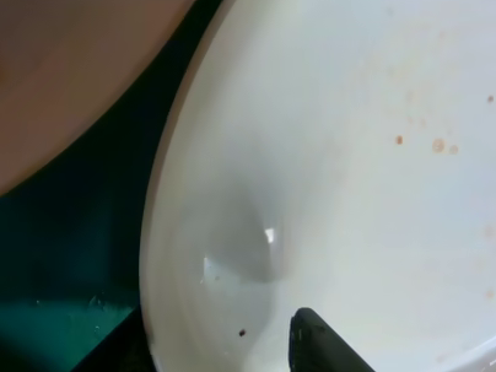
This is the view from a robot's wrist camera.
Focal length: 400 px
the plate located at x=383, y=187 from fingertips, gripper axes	4.5cm right; 2.3cm up; 2.9cm forward
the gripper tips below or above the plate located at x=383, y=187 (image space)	below
